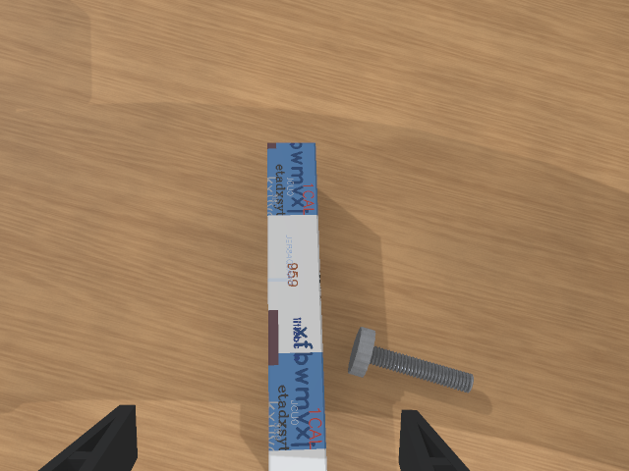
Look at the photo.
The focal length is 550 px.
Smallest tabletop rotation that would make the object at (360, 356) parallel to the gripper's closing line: 15 deg
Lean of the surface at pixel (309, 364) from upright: 90 deg
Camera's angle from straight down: 18 deg
